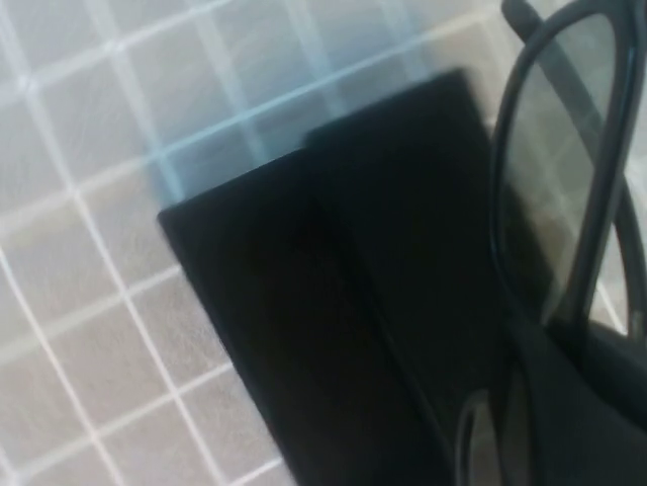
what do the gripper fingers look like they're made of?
plastic or something rubbery
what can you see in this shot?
some flat black rectangular shapes on a greyish surface with a grid of pale lines, plus black looped gripper fingers on the right.
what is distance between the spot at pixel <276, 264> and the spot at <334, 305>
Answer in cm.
3.2
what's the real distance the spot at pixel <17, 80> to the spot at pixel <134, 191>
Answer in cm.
6.9
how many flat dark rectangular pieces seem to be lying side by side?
two
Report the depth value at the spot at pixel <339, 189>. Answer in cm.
27.8
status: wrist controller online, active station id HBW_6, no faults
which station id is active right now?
HBW_6
